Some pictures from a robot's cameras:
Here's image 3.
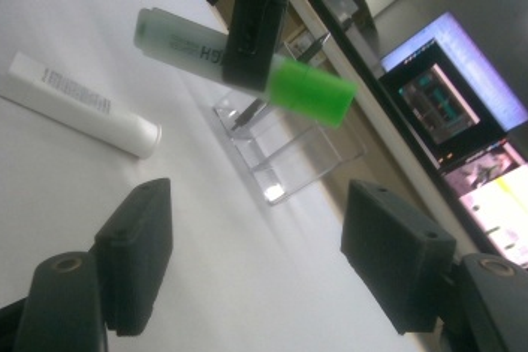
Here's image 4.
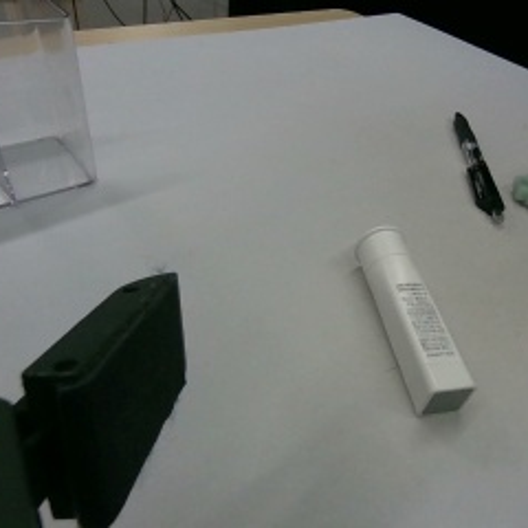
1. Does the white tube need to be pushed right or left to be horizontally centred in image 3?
right
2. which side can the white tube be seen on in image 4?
right
